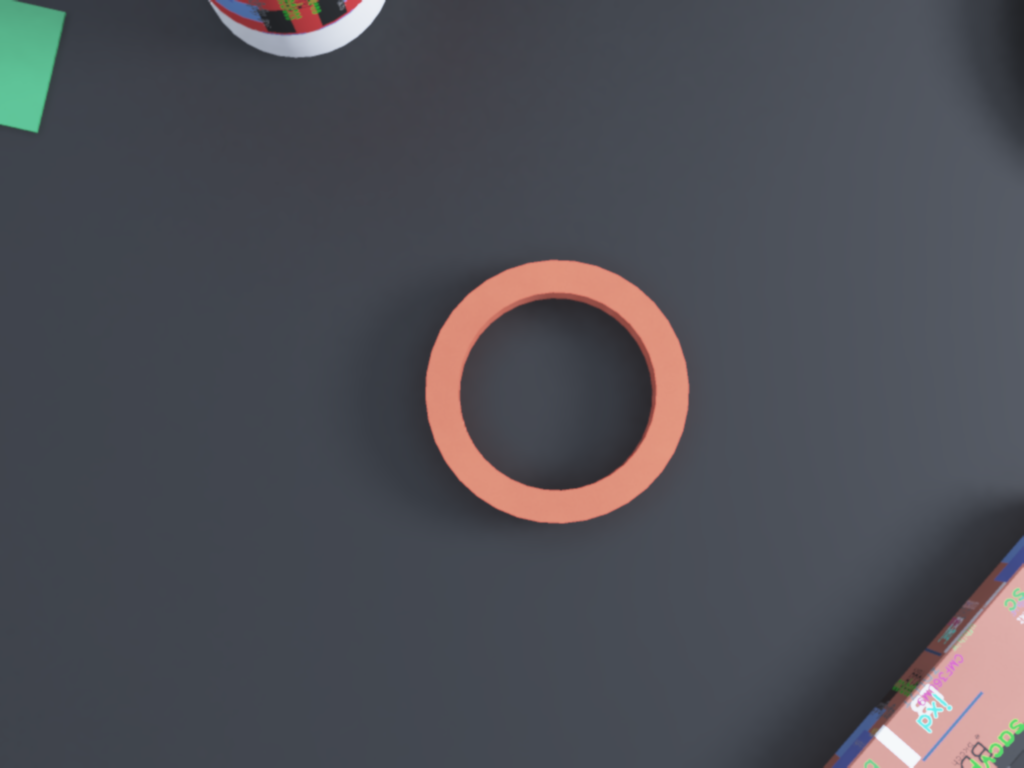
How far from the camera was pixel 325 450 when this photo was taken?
0.83 metres

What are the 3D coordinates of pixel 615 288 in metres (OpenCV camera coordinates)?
(0.040, -0.037, 0.811)

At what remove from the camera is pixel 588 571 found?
2.722 ft

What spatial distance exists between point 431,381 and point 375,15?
150mm

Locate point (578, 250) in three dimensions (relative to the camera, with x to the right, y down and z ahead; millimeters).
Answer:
(26, -53, 836)

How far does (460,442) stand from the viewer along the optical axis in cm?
80.8

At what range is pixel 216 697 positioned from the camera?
827 mm

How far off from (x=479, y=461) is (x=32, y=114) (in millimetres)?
225

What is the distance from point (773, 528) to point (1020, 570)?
96 millimetres

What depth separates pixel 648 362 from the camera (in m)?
0.83

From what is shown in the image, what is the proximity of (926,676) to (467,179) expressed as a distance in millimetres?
261

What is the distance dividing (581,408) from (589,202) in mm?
82

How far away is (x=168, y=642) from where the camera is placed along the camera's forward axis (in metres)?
0.83

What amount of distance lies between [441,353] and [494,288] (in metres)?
0.03

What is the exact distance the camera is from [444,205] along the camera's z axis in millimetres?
837

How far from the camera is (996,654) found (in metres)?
0.79

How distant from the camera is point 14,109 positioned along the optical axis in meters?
0.84

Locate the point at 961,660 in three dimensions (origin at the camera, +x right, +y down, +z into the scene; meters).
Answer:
(0.168, 0.103, 0.792)
